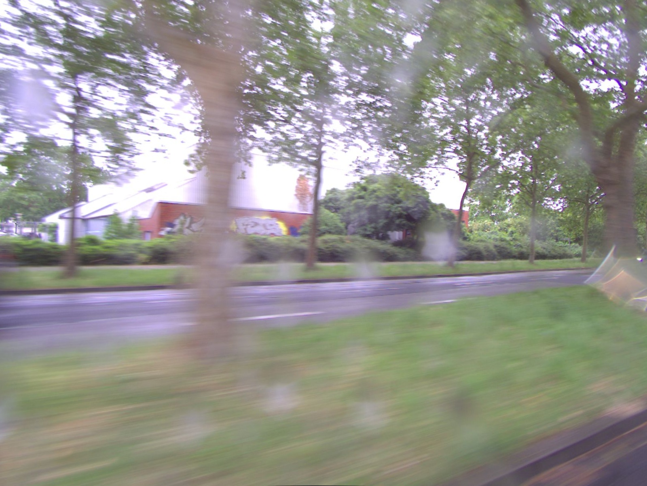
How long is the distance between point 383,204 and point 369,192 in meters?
1.93

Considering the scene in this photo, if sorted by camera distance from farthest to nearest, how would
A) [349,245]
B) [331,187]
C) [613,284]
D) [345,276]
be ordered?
1. [331,187]
2. [349,245]
3. [345,276]
4. [613,284]

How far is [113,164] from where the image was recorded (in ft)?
65.7

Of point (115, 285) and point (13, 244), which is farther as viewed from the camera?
point (115, 285)

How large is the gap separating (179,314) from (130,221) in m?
20.1

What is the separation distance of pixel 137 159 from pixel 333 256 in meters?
14.9

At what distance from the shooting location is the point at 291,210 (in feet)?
116

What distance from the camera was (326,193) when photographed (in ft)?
129

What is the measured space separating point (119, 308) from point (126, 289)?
446cm

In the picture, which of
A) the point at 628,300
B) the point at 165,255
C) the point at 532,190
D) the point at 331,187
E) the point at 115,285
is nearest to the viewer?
the point at 628,300

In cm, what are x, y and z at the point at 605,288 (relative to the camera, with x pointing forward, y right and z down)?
(949, 668, 103)

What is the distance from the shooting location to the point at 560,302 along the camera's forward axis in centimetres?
870

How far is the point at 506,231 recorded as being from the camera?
4743 centimetres

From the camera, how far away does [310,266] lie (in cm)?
1979

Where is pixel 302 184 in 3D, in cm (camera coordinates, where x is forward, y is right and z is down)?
(4210, -218, -595)

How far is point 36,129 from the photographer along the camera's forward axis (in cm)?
1663

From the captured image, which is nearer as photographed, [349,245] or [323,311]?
[323,311]

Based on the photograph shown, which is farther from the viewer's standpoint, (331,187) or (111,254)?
(331,187)

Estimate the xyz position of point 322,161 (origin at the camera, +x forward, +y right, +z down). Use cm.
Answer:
(2003, -7, -393)

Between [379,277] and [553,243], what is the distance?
167 ft

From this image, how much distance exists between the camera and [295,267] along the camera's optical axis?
19.7 meters

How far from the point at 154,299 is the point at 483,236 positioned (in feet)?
127

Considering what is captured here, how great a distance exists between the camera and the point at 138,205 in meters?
31.4
